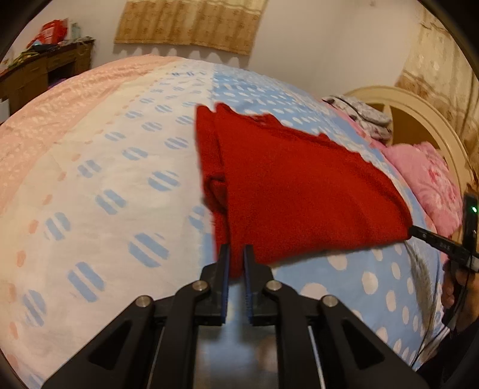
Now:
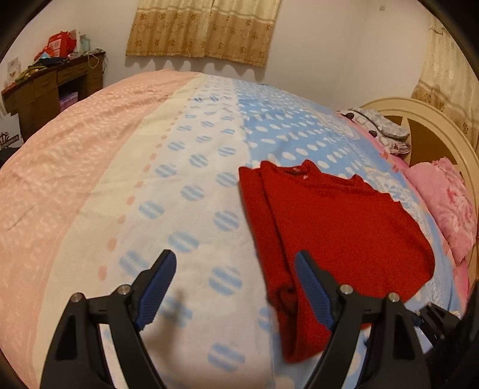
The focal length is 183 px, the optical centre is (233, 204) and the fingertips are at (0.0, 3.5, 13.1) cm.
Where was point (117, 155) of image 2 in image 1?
[96, 107]
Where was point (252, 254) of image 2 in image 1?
[194, 165]
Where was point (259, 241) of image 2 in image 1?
[203, 157]
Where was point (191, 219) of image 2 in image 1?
[145, 141]
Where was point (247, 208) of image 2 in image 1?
[198, 136]
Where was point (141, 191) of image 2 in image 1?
[109, 126]
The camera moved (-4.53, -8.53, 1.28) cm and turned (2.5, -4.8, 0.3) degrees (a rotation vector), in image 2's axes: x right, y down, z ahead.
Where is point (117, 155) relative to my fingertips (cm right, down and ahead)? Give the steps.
In image 1: (96, 107)
Lens distortion: too large to triangulate
Depth by eye: about 23.9 cm
Right of the camera: about -18.4 cm
Down from the camera: about -7.7 cm
Offset = (right, down, depth) - fingertips = (-18.4, -7.7, 23.9) - (0.0, 3.5, 13.1) = (-18.4, -11.2, 10.8) cm
Between the fingers? no
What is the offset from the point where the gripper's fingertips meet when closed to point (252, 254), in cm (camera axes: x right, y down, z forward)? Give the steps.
In image 1: (194, 165)
Lens distortion: small
Corrected for the turn = (194, 165) rotated by (-2.5, 4.8, -0.3) degrees = (210, 174)
Disparity in y = 174 - 254 = -80 px
Pixels from centre = 174 - 204 = -30 px
Depth = (focal length * move down - pixels from centre * move ahead) / disparity = (183 * (-8.53) - (-30) * 1.28) / (-80) = (-1560.99 - (-38.4)) / (-80) = -1522.59 / (-80) = 19.0 cm
Right of the camera: about 2.0 cm
Down from the camera: about 5.4 cm
Offset = (right, down, depth) - fingertips = (2.0, 5.4, 19.0) - (0.0, 3.5, 13.1) = (2.0, 1.9, 5.9) cm
Between the fingers? no
